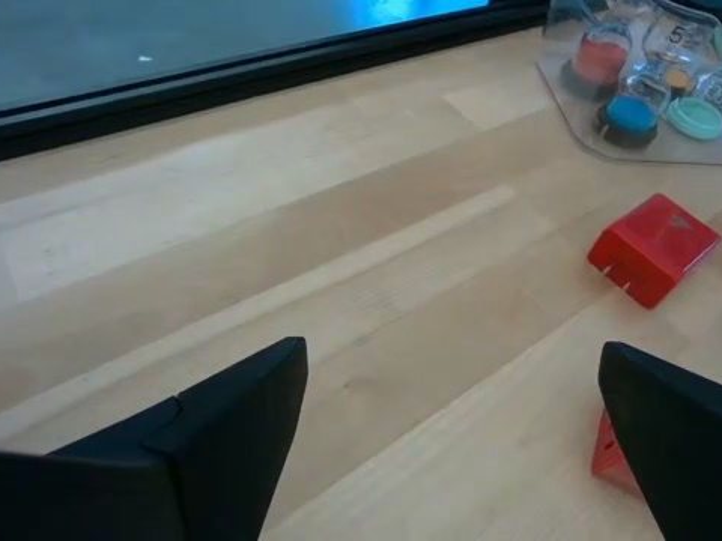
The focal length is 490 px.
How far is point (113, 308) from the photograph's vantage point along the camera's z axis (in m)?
0.228

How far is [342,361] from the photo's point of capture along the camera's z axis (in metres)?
0.220

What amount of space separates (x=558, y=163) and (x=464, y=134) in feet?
0.223

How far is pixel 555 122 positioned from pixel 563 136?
1.5cm

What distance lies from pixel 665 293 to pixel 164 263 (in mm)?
254

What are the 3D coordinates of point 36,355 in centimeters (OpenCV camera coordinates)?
(-13.3, 3.5, 21.2)

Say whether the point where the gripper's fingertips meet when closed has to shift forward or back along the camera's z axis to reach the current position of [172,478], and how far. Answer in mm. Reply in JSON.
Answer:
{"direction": "back", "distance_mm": 47}

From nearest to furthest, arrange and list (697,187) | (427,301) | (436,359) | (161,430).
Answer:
1. (161,430)
2. (436,359)
3. (427,301)
4. (697,187)

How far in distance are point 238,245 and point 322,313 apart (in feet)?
0.195

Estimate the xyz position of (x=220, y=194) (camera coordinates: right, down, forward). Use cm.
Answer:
(-7.7, -4.2, 27.7)

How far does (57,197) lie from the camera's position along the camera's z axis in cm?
26.6

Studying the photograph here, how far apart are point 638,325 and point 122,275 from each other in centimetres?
26.0

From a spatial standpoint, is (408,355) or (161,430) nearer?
(161,430)

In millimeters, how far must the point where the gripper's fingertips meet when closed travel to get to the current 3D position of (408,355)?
118

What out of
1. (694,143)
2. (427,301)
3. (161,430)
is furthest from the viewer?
(694,143)

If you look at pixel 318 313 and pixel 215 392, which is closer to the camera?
pixel 215 392

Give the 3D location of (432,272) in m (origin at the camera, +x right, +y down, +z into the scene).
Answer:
(0.038, 0.001, 0.255)

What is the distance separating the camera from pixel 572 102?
368 millimetres

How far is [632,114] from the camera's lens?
1.105 ft

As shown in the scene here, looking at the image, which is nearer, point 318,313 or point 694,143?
point 318,313

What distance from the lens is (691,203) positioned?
309 millimetres

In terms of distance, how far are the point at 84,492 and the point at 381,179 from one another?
263mm

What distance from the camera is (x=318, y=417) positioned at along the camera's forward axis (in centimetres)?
20.4

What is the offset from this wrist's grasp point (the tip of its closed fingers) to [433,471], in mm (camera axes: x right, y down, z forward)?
(9, 61, 85)

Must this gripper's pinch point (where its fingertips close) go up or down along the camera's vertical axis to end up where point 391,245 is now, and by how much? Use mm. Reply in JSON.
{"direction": "up", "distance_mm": 34}

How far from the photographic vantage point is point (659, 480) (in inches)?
3.13

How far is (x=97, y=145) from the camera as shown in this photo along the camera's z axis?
293 mm
